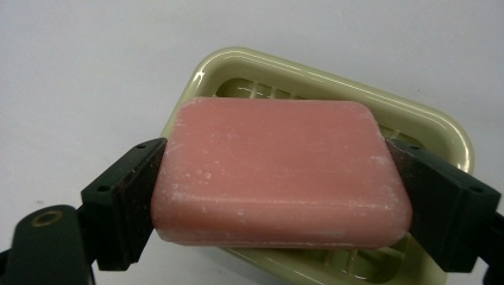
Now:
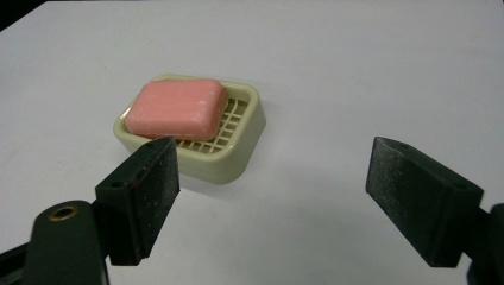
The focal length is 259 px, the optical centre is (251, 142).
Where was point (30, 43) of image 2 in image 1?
out of view
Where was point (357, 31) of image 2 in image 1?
out of view
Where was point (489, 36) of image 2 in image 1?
out of view
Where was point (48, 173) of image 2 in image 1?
hidden
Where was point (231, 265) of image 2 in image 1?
out of view
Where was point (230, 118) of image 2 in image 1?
hidden
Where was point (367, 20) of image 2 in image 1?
out of view
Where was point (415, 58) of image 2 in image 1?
out of view
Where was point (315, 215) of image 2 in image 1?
out of view
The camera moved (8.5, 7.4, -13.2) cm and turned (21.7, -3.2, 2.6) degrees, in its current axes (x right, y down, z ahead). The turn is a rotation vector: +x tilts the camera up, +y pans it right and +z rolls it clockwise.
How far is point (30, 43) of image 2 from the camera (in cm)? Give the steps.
Same point in image 1: out of view, so can't triangulate
Depth by eye: about 44.3 cm
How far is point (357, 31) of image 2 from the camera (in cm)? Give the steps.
Same point in image 1: out of view, so can't triangulate
Depth by eye: about 29.9 cm
